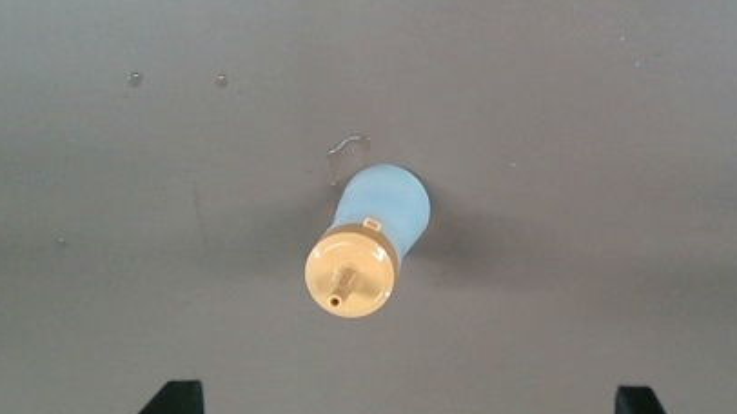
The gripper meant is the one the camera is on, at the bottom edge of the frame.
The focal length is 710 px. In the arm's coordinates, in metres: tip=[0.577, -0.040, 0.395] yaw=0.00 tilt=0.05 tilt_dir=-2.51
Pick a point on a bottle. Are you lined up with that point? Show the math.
Bottle: pixel (365, 247)
Spot straight below the gripper: (463, 147)
Error right in the image ≈ -0.052 m
Error up in the image ≈ -0.035 m
Image right, in the arm's axes = (cos(yaw), sin(yaw)) = (cos(0.00), sin(0.00)) = (1.000, 0.000)
Image up, in the arm's axes = (-sin(yaw), cos(yaw)) = (0.000, 1.000)
Move = error right × image right + error up × image up = -0.052 × (1.000, 0.000) + (-0.035) × (0.000, 1.000) = (-0.052, -0.035) m
Goal = tip + move = (0.577, -0.040) + (-0.052, -0.035) = (0.525, -0.075) m
Distance to move = √((-0.052)² + (-0.035)²) = 0.063 m
Lined up (within 0.02 m)? 0.063 ≥ 0.02, so no
